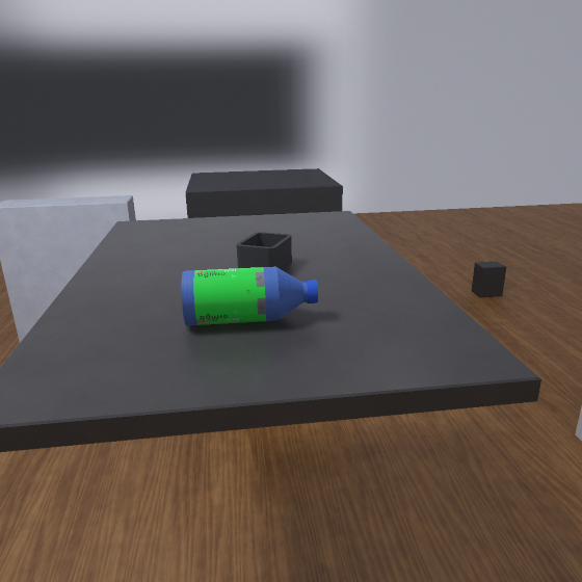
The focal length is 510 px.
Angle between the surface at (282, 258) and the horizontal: 90 degrees
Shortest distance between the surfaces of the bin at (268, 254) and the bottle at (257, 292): 12 centimeters
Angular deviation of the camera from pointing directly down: 69 degrees
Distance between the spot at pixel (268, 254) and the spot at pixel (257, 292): 19 centimeters
